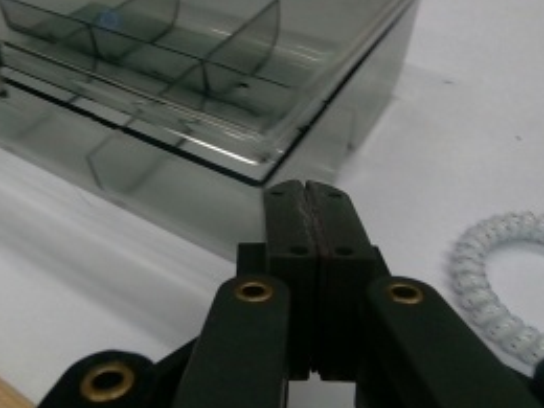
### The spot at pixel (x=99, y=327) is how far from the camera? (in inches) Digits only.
4.9

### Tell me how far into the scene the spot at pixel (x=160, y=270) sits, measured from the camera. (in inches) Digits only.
5.4

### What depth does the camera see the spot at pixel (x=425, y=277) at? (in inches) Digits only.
5.4

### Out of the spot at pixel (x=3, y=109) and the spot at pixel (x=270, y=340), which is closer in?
spot at pixel (x=270, y=340)

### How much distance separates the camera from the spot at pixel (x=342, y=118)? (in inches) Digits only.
5.4

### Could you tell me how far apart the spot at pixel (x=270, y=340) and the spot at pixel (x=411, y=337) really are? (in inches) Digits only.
0.7

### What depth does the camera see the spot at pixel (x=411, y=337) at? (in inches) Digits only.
2.4

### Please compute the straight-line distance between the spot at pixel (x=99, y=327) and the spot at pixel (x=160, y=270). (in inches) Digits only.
0.9

